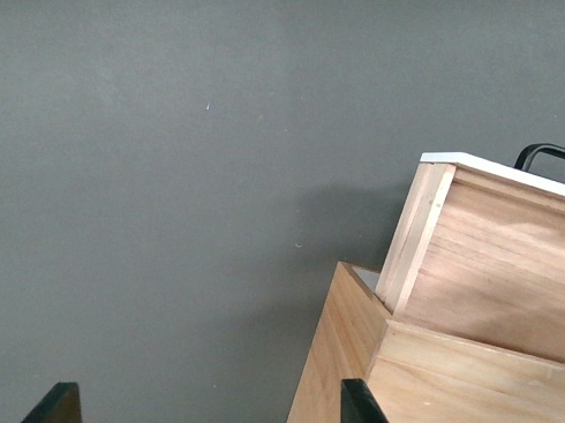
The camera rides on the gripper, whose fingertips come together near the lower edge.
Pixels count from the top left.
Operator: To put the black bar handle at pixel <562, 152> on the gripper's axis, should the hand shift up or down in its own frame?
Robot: up
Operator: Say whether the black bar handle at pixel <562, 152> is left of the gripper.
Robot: no
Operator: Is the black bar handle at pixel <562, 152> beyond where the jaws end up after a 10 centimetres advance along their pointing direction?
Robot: yes
